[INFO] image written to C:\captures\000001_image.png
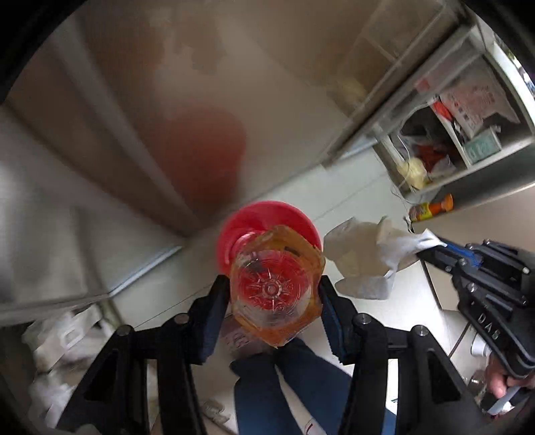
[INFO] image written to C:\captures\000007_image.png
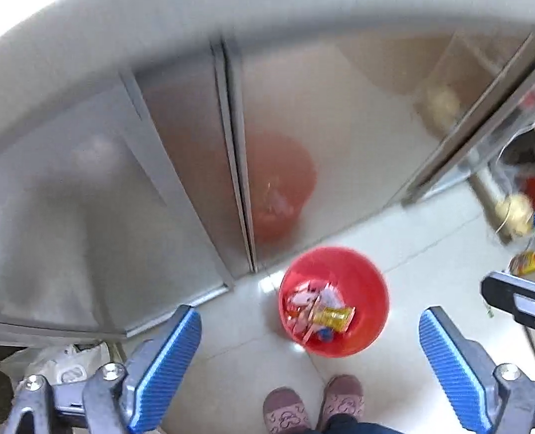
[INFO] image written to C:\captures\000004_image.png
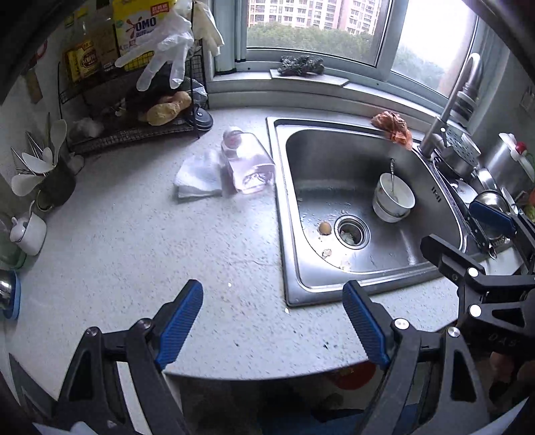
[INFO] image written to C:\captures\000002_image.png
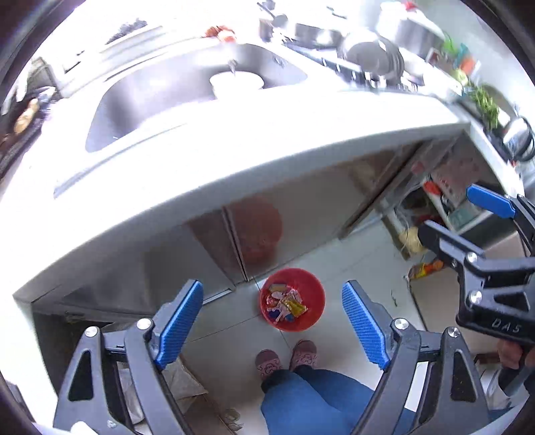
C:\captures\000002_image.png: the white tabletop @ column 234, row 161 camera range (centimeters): 16
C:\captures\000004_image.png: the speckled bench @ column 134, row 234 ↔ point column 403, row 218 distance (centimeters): 65
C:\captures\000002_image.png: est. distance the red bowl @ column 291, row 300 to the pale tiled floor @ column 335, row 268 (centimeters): 28
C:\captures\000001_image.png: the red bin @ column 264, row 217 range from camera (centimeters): 46
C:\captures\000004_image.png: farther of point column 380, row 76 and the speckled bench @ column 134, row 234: point column 380, row 76
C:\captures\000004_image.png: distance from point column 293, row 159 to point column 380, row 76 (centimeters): 44
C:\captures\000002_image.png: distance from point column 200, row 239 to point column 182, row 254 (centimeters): 5
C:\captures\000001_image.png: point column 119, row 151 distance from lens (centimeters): 12
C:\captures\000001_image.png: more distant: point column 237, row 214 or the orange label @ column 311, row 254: point column 237, row 214
